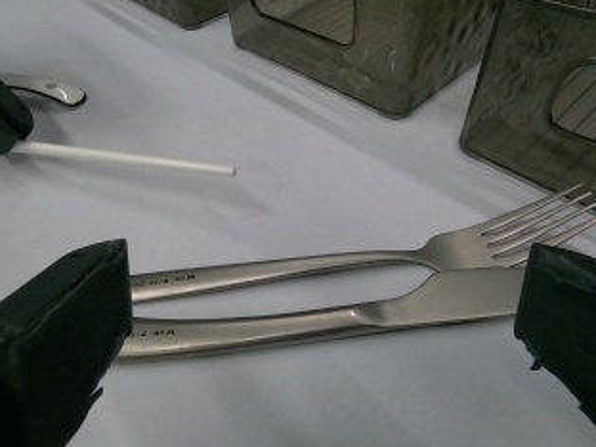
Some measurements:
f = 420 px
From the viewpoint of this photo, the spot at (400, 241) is 7in away.
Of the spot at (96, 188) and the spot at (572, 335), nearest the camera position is the spot at (572, 335).
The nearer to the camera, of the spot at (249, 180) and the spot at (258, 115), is the spot at (249, 180).
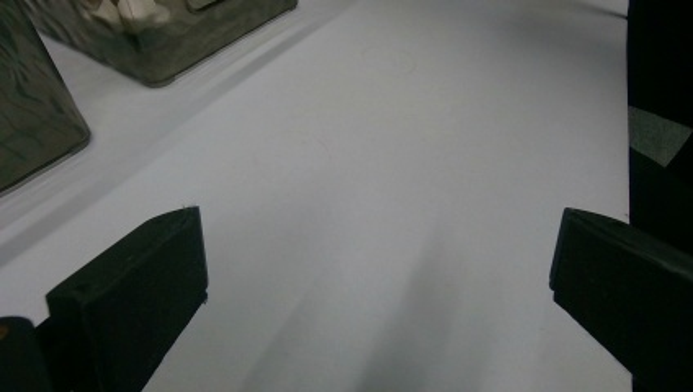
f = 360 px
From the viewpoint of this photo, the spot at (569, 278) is 3in away.
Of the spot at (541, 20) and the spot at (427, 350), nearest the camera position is the spot at (427, 350).
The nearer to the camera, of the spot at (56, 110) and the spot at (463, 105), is the spot at (56, 110).
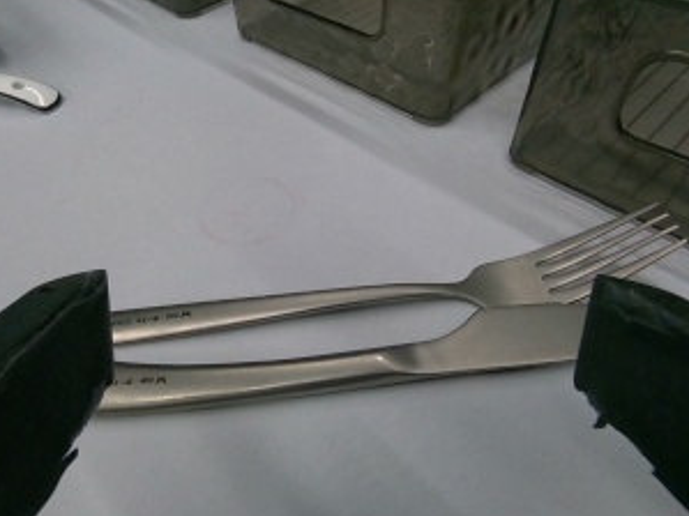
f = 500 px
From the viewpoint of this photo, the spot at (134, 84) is 10in away.
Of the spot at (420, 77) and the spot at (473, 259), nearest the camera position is the spot at (473, 259).
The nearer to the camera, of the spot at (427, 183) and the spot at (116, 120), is the spot at (427, 183).
